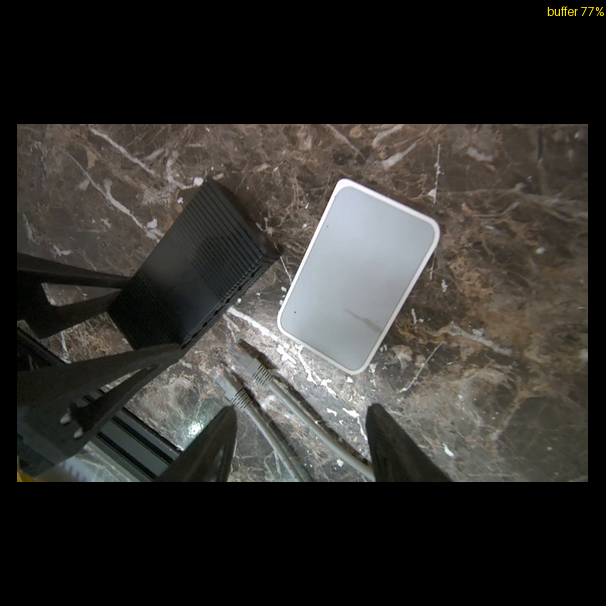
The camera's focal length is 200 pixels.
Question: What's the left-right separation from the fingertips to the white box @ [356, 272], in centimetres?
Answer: Roughly 3.7 centimeters to the right.

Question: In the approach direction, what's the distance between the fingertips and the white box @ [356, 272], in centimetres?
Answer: Roughly 6.1 centimeters ahead of the tips.

